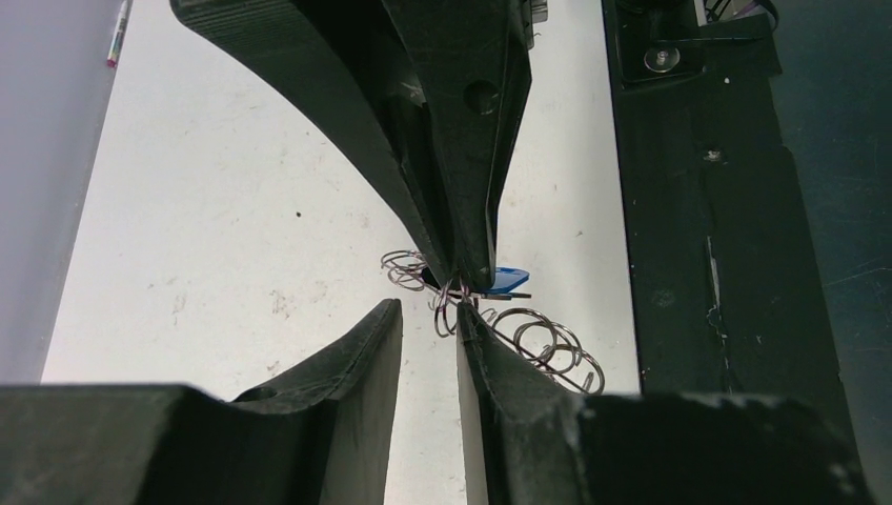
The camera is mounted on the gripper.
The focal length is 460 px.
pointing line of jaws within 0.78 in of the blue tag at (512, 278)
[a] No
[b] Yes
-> [a]
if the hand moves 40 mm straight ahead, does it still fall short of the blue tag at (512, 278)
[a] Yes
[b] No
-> [b]
